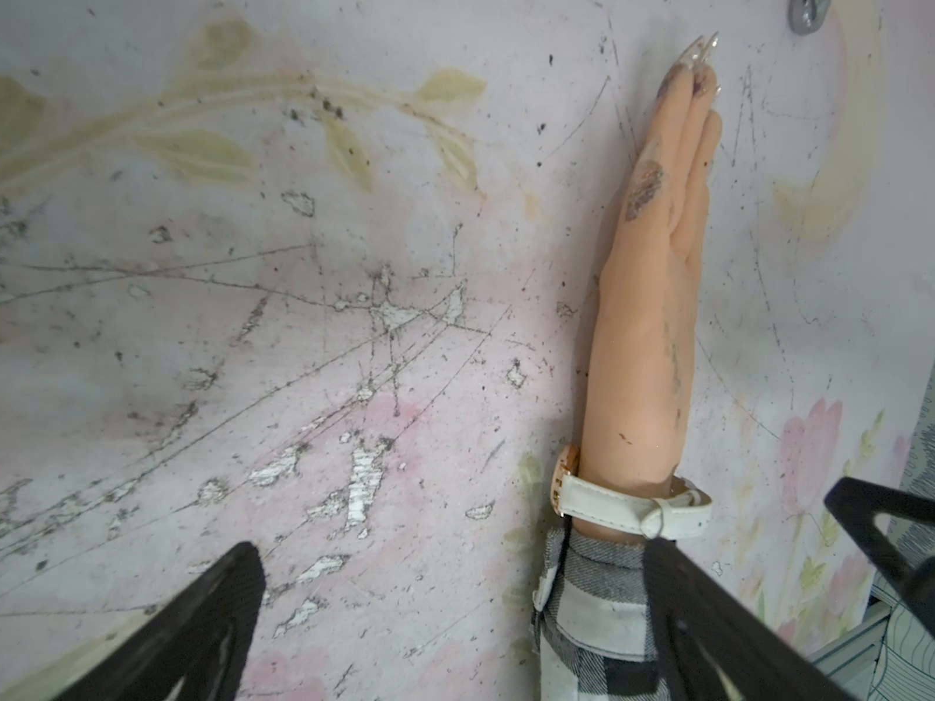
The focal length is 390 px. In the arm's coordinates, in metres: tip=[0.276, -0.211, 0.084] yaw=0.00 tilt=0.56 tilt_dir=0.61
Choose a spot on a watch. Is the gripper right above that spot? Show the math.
Watch: pixel (676, 517)
Going straight down, the gripper lands at: (370, 450)
Gap right in the picture ≈ 0.112 m
Gap up in the picture ≈ -0.029 m
Picture right, in the arm's axes = (cos(yaw), sin(yaw)) = (cos(0.00), sin(0.00)) = (1.000, 0.000)
Picture up, in the arm's axes = (-sin(yaw), cos(yaw)) = (0.000, 1.000)
Move = gap right × picture right + gap up × picture up = 0.112 × (1.000, 0.000) + (-0.029) × (0.000, 1.000) = (0.112, -0.029) m
Target = tip + move = (0.276, -0.211) + (0.112, -0.029) = (0.388, -0.240) m
Length of the move = √(0.112² + (-0.029)²) = 0.116 m
Lined up (within 0.02 m)? 0.116 ≥ 0.02, so no
